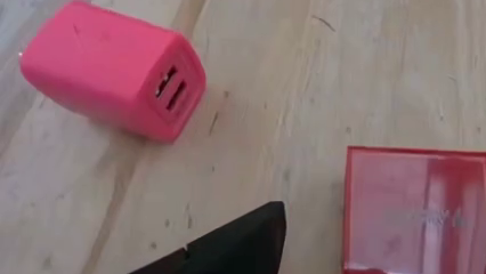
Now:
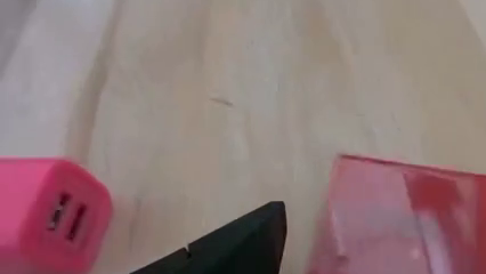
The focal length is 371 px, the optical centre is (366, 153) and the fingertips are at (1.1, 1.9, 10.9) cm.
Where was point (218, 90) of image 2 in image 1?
[323, 10]
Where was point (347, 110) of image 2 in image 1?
[442, 69]
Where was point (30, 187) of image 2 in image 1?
[152, 54]
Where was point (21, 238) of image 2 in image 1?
[137, 97]
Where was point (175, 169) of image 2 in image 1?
[265, 75]
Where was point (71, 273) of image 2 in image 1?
[162, 139]
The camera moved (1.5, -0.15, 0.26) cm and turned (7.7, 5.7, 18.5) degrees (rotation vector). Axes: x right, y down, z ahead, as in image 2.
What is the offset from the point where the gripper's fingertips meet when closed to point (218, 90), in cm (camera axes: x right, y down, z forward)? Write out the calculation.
In image 1: (323, 10)
Lens distortion: small
Corrected for the turn = (323, 10) rotated by (-7.7, -5.7, -18.5) degrees = (253, 88)
Disparity in x = 253 - 218 = 35 px
Pixels from centre = 253 - 366 = -113 px
Depth = (focal length * move right - pixels from centre * move ahead) / disparity = (371 * 1.5 - (-113) * 0.26) / 35 = (556.5 - (-29.38)) / 35 = 585.88 / 35 = 16.7 cm
Right of the camera = (x - centre x) * depth / focal length = (218 - 366) * 16.7 / 371 = -6.7 cm
Down from the camera = (y - centre y) * depth / focal length = (90 - 153) * 16.7 / 371 = -2.8 cm
Offset = (right, down, depth) - fingertips = (-6.7, -2.8, 16.7) - (1.1, 1.9, 10.9) = (-7.8, -4.7, 5.8) cm
Is that point where the fingertips would close? no
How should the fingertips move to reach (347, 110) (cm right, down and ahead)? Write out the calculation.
In image 1: (442, 69)
Lens distortion: small
Corrected for the turn = (442, 69) rotated by (-7.7, -5.7, -18.5) degrees = (382, 107)
Disparity in x = 382 - 347 = 35 px
Pixels from centre = 382 - 366 = 16 px
Depth = (focal length * move right - pixels from centre * move ahead) / disparity = (371 * 1.5 - 16 * 0.26) / 35 = (556.5 - 4.16) / 35 = 552.34 / 35 = 15.8 cm
Right of the camera = (x - centre x) * depth / focal length = (347 - 366) * 15.8 / 371 = -0.8 cm
Down from the camera = (y - centre y) * depth / focal length = (110 - 153) * 15.8 / 371 = -1.8 cm
Offset = (right, down, depth) - fingertips = (-0.8, -1.8, 15.8) - (1.1, 1.9, 10.9) = (-1.9, -3.7, 4.9) cm
Is that point where the fingertips would close? no
